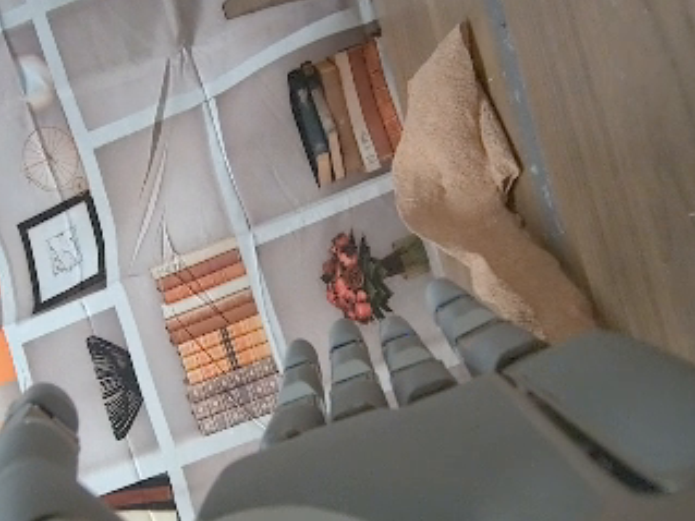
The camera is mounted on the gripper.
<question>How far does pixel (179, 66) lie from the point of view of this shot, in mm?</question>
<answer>Close to 547 millimeters.</answer>
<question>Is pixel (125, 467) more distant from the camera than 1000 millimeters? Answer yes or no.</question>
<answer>no</answer>
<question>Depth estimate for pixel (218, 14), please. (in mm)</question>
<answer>Maybe 557 millimeters.</answer>
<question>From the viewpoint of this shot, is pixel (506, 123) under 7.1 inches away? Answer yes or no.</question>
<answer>no</answer>
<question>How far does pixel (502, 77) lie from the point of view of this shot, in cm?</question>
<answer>Roughly 28.9 centimeters.</answer>
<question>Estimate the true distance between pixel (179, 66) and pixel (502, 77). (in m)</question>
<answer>I get 0.396 meters.</answer>
